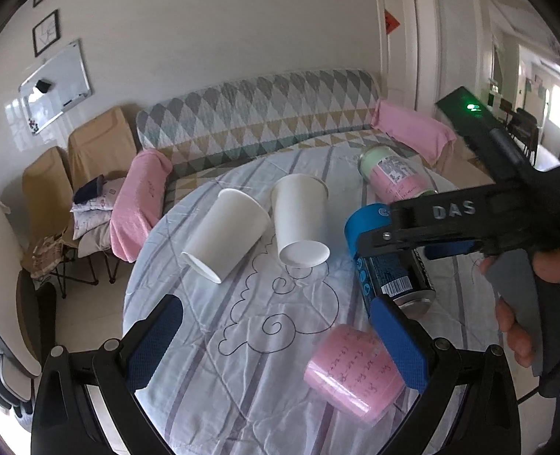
- hey which is further back, the point at (269, 375) or the point at (321, 128)
- The point at (321, 128)
- hey which is further back, the point at (232, 225) or the point at (305, 121)
- The point at (305, 121)
- hey which is further back, the point at (127, 350) or the point at (182, 184)
- The point at (182, 184)
